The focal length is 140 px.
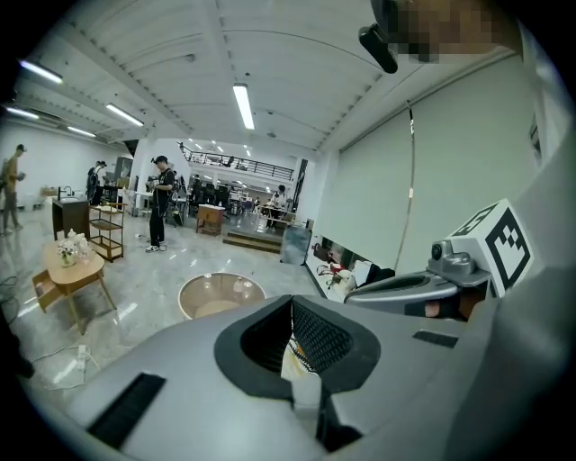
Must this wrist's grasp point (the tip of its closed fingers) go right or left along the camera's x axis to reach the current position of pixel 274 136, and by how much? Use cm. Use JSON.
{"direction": "left", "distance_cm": 29.2}

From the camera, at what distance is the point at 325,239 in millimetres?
2593

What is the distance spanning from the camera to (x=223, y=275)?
3.552 feet

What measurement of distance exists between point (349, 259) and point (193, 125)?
15.801 ft

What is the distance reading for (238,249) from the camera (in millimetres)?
2862

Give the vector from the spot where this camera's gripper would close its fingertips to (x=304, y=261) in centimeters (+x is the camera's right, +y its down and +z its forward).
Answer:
(31.8, 62.9, 269.7)

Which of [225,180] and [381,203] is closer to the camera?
[381,203]

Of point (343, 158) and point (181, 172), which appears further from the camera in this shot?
point (181, 172)

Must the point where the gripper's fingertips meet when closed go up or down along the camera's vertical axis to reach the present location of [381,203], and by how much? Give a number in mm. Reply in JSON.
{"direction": "up", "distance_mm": 350}

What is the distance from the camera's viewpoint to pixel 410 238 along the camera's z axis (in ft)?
3.099

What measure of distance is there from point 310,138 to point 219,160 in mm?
3576

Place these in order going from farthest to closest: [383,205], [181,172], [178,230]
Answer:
1. [181,172]
2. [178,230]
3. [383,205]

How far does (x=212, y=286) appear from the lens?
3.318 feet

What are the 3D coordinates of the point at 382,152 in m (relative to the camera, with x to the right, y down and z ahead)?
(1.156, -0.948, 1.350)

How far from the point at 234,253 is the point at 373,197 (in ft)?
8.411

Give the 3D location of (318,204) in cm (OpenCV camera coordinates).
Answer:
(60.1, -50.8, 275.7)

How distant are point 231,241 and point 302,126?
9.893ft

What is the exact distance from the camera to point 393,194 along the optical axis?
1.183 meters

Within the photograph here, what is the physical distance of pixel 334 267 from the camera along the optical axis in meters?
1.791

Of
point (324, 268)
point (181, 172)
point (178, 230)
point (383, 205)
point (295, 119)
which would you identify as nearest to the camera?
point (383, 205)

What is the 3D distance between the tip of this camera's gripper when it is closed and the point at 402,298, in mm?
87

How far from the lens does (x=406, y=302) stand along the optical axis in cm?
8.1

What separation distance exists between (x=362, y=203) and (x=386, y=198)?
1.346 ft

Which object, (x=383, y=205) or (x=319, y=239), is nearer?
(x=383, y=205)

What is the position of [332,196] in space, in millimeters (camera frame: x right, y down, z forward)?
(843, -634, 2536)

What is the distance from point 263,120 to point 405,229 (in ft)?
10.318

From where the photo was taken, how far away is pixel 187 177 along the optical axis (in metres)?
4.593
